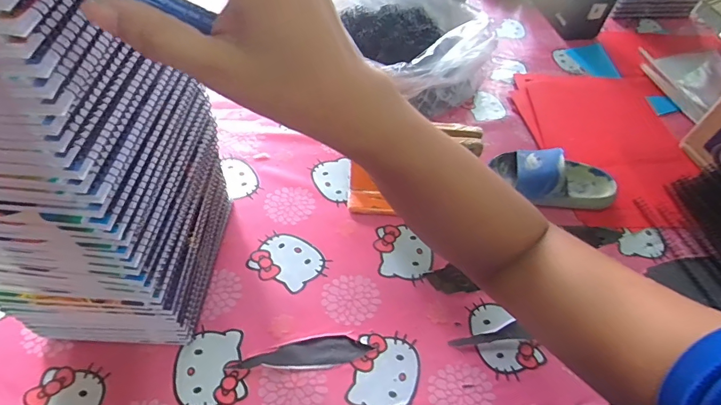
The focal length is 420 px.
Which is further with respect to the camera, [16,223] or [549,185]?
[549,185]

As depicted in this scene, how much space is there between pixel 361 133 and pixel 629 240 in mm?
497

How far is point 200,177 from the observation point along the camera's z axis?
426mm

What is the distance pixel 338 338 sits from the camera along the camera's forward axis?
460mm

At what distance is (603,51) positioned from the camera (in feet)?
2.725

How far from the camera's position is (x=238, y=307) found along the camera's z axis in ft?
1.566

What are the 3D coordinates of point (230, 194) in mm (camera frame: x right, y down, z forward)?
(-177, -11, 573)

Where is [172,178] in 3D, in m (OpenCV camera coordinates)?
(-0.163, -0.021, 0.363)

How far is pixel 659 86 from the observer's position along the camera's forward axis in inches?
30.53

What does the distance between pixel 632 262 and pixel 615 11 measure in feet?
2.086

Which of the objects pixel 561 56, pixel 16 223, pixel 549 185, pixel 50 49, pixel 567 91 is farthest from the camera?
pixel 561 56

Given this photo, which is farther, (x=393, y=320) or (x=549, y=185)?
(x=549, y=185)

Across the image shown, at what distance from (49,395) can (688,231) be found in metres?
0.780

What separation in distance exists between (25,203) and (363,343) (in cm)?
32.7

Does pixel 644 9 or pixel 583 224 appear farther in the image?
pixel 644 9

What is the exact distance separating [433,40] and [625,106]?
370 mm

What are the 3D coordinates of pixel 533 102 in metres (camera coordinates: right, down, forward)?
(0.296, -0.172, 0.719)

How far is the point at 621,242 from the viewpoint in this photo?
0.557m

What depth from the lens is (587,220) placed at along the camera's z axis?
1.879ft

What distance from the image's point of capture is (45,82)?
206 mm

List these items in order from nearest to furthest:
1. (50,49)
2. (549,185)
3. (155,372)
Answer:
1. (50,49)
2. (155,372)
3. (549,185)

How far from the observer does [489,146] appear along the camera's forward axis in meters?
0.641

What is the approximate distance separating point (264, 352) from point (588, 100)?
655 mm
